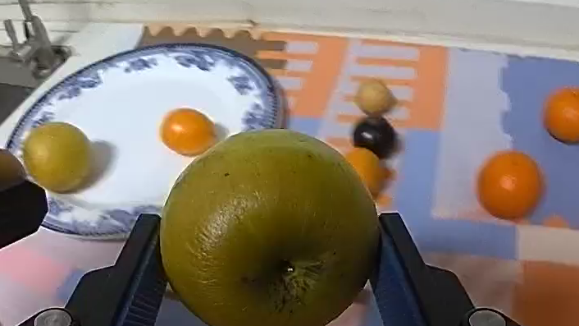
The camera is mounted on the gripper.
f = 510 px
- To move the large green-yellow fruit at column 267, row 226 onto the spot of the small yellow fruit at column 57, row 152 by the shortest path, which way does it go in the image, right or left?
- left
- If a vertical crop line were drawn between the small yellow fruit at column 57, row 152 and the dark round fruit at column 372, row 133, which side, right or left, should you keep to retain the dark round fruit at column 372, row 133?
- right
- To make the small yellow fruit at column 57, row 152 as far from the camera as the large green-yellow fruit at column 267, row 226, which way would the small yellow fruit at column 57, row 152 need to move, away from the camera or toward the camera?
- toward the camera
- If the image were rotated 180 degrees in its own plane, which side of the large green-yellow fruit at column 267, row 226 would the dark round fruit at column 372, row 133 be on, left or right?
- left
